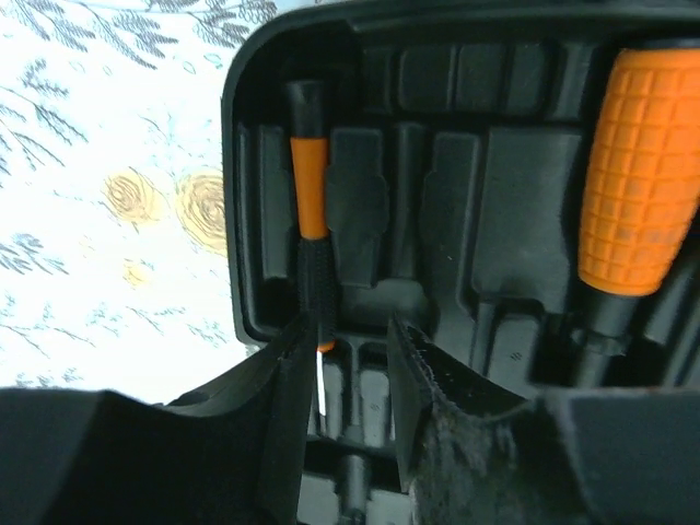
If x increases rightward in the image, is the image x of the small screwdriver at x=304, y=95 minus the image x of the orange-handled screwdriver at x=642, y=179 positive or negative?
Negative.

To crop this photo so the orange-handled screwdriver at x=642, y=179 is cut out but the small screwdriver at x=304, y=95 stays in, which side should be trimmed: left or right?
Right.

Once the picture is rotated 180 degrees, which would have the smaller top-origin y pixel value, the small screwdriver at x=304, y=95 or the orange-handled screwdriver at x=642, y=179?
The orange-handled screwdriver.

